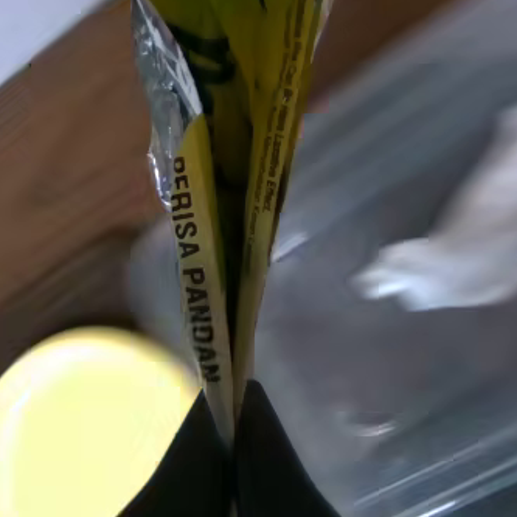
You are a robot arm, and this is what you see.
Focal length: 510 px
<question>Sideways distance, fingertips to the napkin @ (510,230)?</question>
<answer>12.5 centimetres to the right</answer>
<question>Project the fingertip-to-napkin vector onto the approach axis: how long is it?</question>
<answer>approx. 13.3 centimetres</answer>
